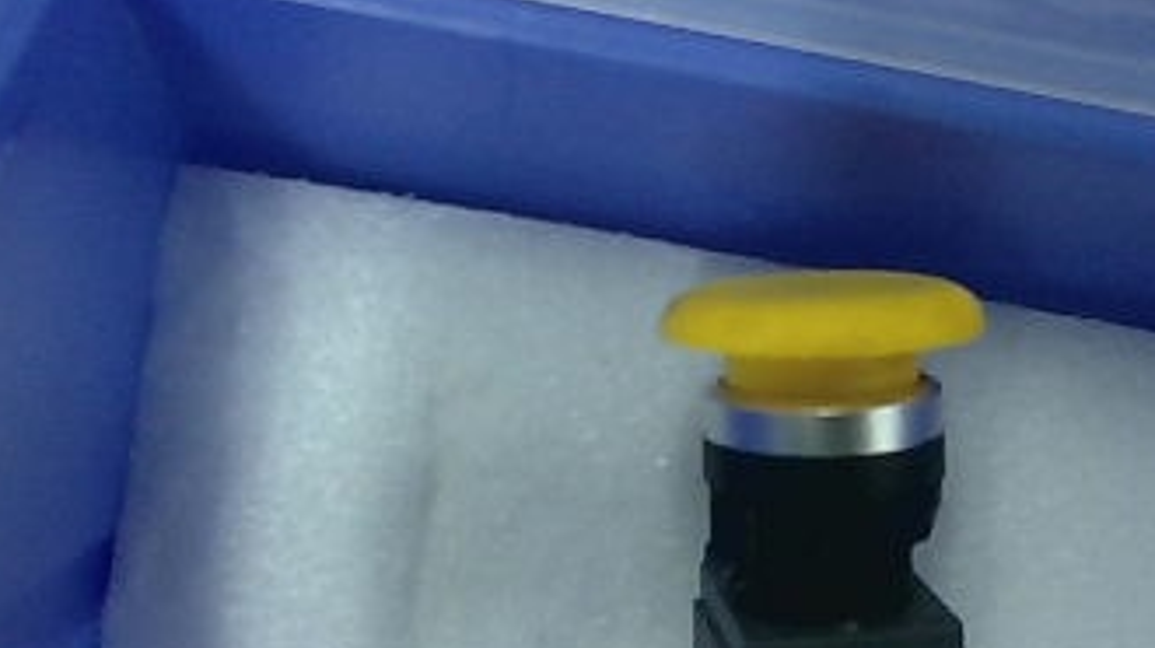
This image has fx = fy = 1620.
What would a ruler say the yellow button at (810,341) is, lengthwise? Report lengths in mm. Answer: 35 millimetres
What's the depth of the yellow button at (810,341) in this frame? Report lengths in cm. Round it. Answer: 18 centimetres
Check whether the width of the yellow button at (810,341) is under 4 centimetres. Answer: Yes
